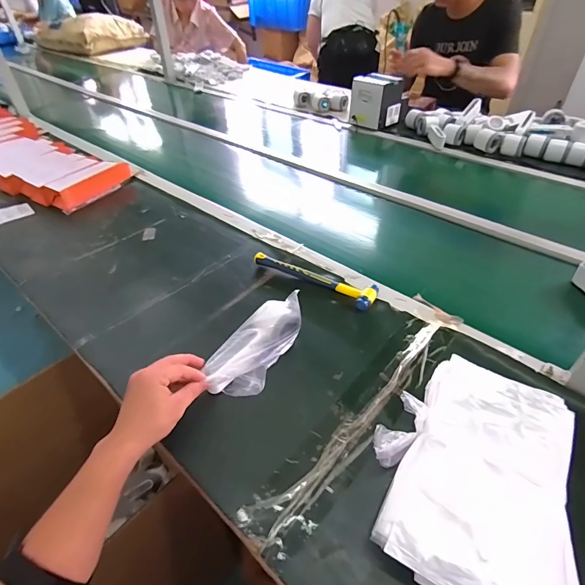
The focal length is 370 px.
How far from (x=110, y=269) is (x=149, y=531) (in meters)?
0.472

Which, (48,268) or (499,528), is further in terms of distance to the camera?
(48,268)

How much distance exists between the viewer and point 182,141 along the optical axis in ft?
7.143

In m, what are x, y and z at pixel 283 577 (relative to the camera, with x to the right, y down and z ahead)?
(-0.009, 0.280, 0.363)

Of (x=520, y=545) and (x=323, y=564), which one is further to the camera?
(x=323, y=564)

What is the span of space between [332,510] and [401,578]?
87 millimetres

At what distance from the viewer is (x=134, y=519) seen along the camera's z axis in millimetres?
548

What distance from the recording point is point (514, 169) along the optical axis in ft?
3.515

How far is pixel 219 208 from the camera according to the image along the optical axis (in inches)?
36.55

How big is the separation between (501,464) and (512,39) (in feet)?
5.288

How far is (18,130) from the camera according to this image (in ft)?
3.944

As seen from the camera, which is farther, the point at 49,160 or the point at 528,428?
the point at 49,160

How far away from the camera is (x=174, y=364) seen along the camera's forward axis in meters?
0.462

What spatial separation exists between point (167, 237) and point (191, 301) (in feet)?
0.685

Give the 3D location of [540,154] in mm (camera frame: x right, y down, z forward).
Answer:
(706, -392, 1055)

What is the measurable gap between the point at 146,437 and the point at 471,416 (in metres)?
0.362

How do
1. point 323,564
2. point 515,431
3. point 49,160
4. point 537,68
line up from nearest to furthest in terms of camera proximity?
point 323,564
point 515,431
point 49,160
point 537,68

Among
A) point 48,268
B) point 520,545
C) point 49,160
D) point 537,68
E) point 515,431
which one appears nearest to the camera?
point 520,545

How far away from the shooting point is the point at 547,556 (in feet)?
1.085

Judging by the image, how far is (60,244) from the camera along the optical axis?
2.660 ft

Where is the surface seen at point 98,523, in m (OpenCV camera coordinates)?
(-0.198, 0.236, 0.380)

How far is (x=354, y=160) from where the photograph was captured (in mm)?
1371

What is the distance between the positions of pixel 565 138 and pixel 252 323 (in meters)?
1.098
